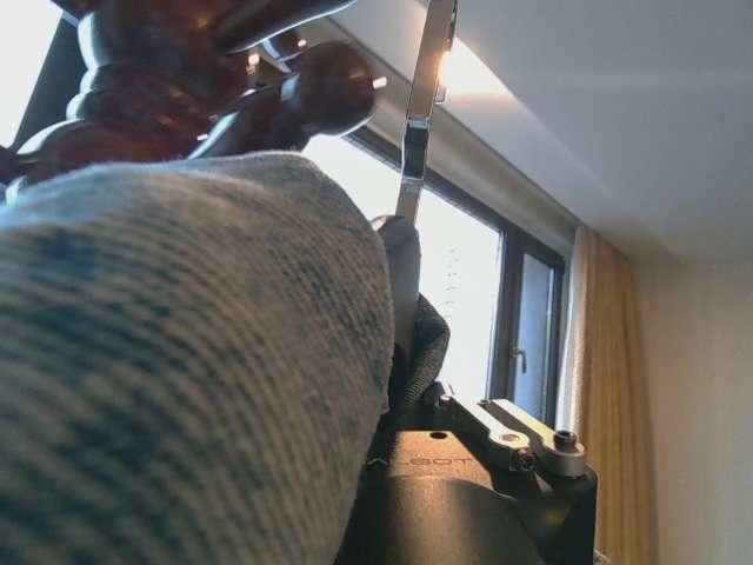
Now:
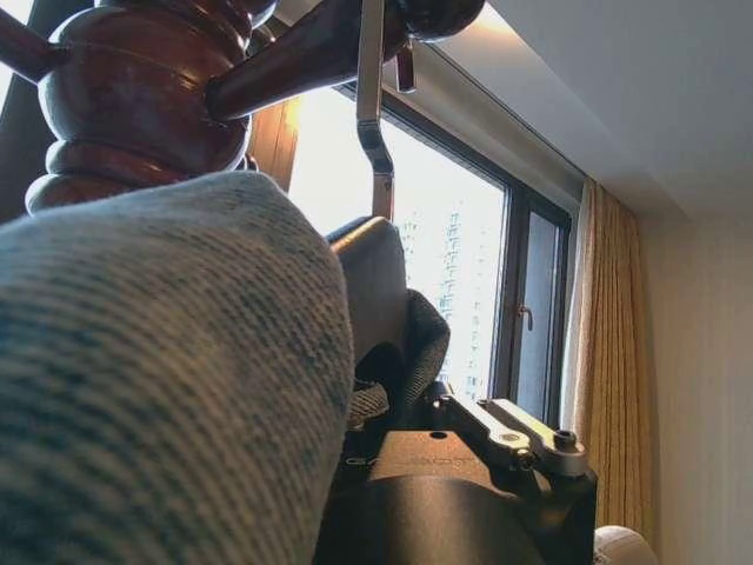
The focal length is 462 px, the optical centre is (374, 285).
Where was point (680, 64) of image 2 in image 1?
[665, 121]
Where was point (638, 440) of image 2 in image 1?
[633, 489]
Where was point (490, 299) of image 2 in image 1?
[483, 340]
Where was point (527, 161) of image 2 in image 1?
[521, 206]
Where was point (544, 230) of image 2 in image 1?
[538, 271]
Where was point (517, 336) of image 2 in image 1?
[510, 379]
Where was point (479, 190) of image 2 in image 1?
[474, 230]
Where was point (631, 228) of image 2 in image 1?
[624, 273]
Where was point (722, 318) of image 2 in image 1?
[716, 365]
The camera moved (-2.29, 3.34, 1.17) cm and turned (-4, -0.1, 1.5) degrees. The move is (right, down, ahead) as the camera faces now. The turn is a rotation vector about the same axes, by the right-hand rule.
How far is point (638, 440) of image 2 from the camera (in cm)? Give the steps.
Same point in image 1: (633, 489)
Lens distortion: small
Without the rotation = (633, 489) rotated by (4, 0.1, -1.5) degrees = (632, 445)
Parallax in x = 632 − 638 = -6 px, too small to triangulate
Depth by eye ≈ 233.8 cm
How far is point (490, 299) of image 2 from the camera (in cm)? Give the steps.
Same point in image 1: (483, 340)
Lens distortion: small
Without the rotation = (483, 340) rotated by (4, 0.1, -1.5) degrees = (484, 305)
Parallax in x = 484 − 490 = -6 px, too small to triangulate
Depth by eye ≈ 234.8 cm
